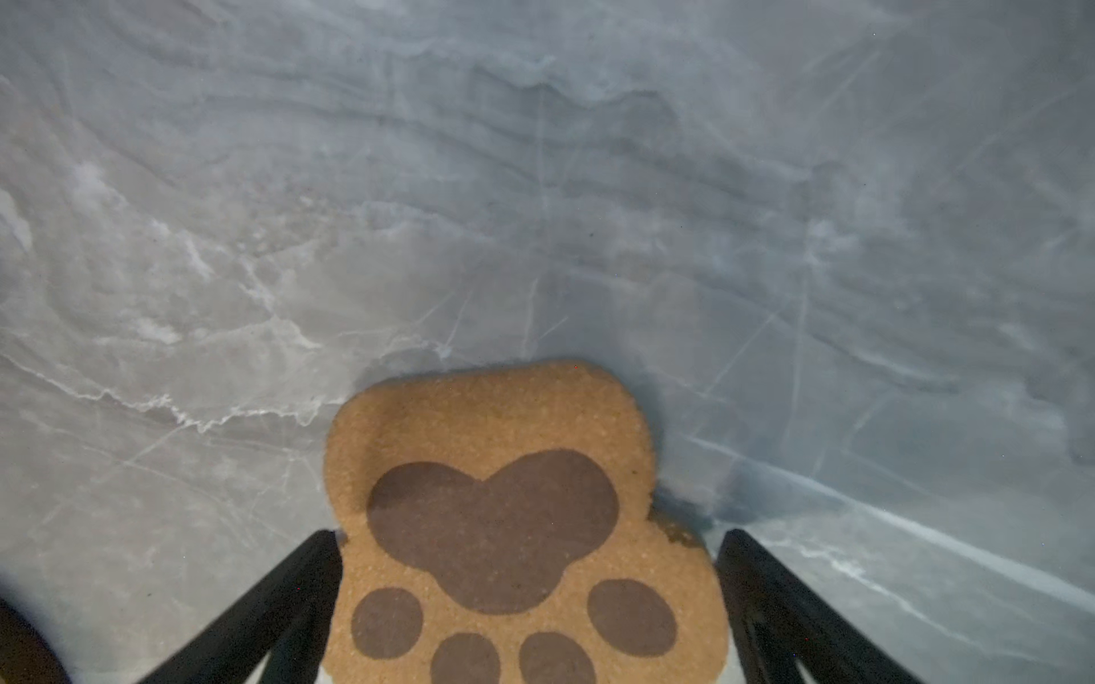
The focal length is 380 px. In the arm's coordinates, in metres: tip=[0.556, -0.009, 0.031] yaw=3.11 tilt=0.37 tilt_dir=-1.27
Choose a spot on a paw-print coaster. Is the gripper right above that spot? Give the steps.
Paw-print coaster: pixel (515, 573)
Going straight down, the gripper lands at: (534, 529)
Error right in the picture ≈ -0.005 m
Error up in the picture ≈ -0.012 m
Picture right, in the arm's axes = (cos(yaw), sin(yaw)) = (cos(3.11), sin(3.11)) = (-1.000, 0.032)
Picture up, in the arm's axes = (-sin(yaw), cos(yaw)) = (-0.032, -1.000)
Move = error right × picture right + error up × picture up = -0.005 × (-1.000, 0.032) + (-0.012) × (-0.032, -1.000) = (0.005, 0.012) m
Goal = tip + move = (0.556, -0.009) + (0.005, 0.012) = (0.561, 0.003) m
Distance to move = √(0.005² + 0.012²) = 0.013 m
Lined up (within 0.02 m)? 0.013 < 0.02, so yes
